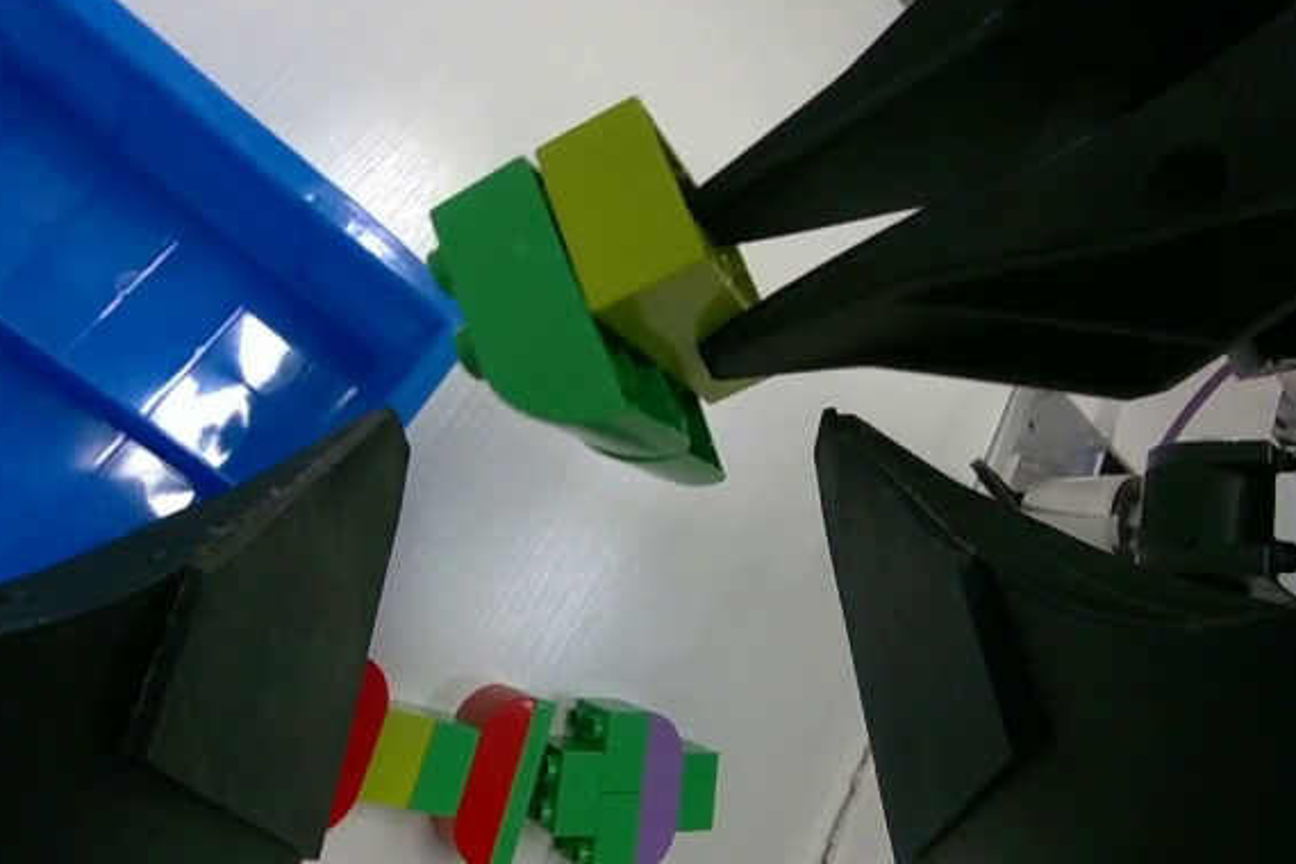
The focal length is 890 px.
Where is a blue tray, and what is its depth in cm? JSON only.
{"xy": [155, 305], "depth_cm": 33.3}
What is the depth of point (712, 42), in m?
0.50
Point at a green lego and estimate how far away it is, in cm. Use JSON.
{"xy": [530, 339], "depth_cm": 13.0}
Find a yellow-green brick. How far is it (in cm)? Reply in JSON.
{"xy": [662, 285], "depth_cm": 12.9}
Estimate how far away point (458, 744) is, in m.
0.34
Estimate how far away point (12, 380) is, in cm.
30.5
